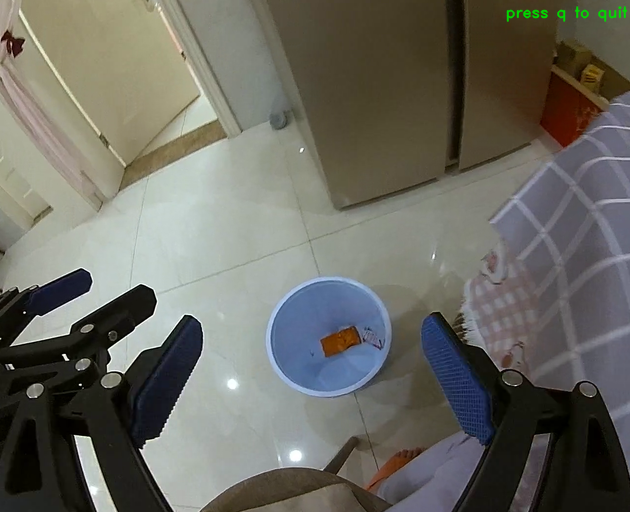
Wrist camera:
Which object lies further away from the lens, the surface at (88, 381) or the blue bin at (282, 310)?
The blue bin at (282, 310)

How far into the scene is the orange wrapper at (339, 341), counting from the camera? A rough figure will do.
78 cm

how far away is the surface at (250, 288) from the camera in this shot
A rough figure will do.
97 cm

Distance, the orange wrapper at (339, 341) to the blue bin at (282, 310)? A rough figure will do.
23 cm

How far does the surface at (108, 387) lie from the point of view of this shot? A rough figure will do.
6 cm

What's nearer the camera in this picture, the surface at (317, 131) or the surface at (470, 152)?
The surface at (317, 131)

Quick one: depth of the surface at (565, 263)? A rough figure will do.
12 cm

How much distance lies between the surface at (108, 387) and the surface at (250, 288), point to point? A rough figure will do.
92 cm

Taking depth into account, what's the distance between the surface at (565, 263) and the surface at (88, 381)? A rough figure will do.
23 cm

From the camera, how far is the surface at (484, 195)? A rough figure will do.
92 cm

